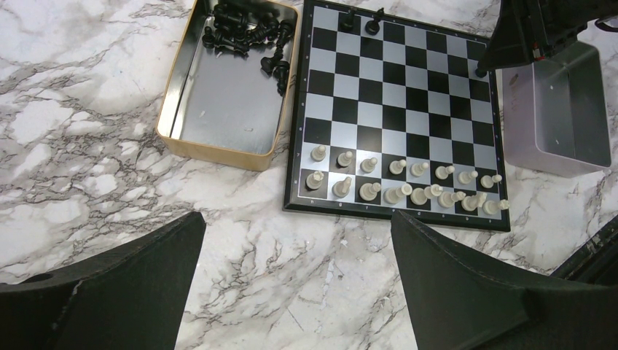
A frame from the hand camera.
How far back from the lens is the surface at [387, 259]? I need it in mm. Format: JSON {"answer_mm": 363}
What's the as-the-crow-flies distance from the surface at [33, 222] to the surface at [392, 332]? I need it in mm. Format: JSON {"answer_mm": 384}
From the camera, how far is the surface at [274, 116]? I need it in mm. Format: JSON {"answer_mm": 378}
